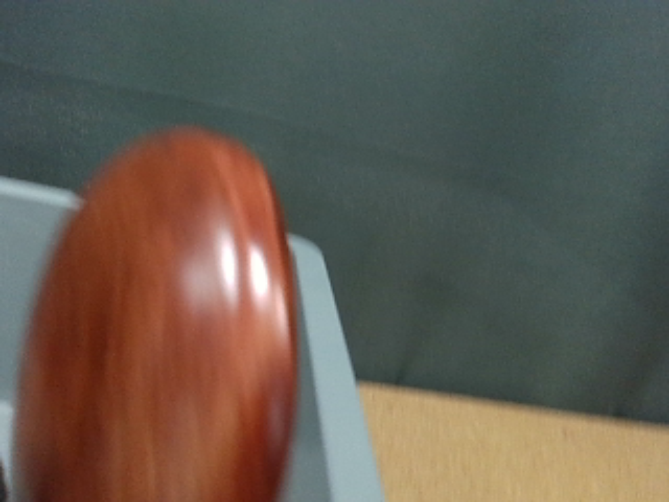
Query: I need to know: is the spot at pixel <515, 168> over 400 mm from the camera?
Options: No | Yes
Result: Yes
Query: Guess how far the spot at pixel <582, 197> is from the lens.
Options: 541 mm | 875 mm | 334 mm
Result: 541 mm
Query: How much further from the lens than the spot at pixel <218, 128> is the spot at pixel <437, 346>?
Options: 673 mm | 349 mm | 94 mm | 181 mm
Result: 94 mm
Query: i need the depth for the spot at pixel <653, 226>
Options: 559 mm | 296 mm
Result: 559 mm
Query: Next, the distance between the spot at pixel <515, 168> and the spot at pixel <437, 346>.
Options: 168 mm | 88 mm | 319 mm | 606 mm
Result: 168 mm
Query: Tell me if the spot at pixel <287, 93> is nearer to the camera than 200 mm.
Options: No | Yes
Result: No
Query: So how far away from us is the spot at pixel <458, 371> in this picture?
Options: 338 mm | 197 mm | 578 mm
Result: 578 mm
